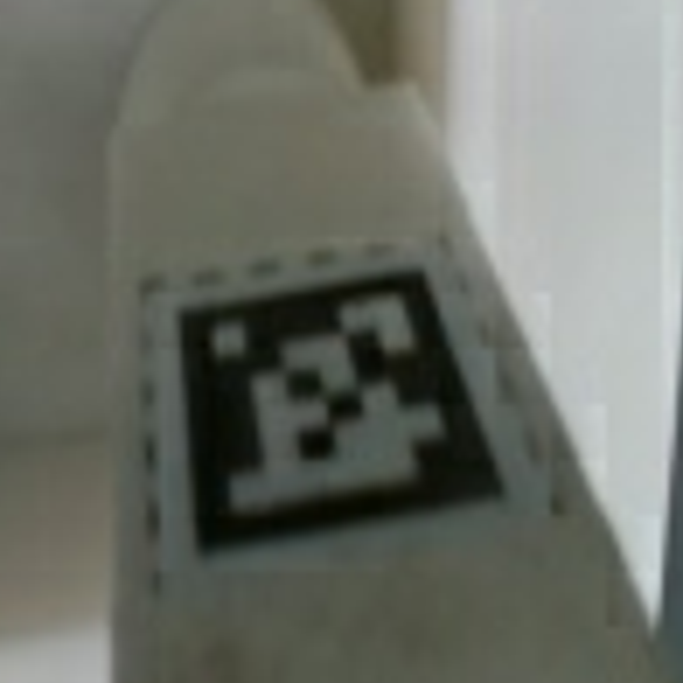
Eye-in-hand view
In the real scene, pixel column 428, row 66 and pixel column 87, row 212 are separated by 46 millimeters, point to point.
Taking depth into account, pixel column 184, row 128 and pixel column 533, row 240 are 39 millimeters apart.
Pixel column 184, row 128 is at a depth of 112 millimeters.
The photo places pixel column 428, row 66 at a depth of 124 millimeters.
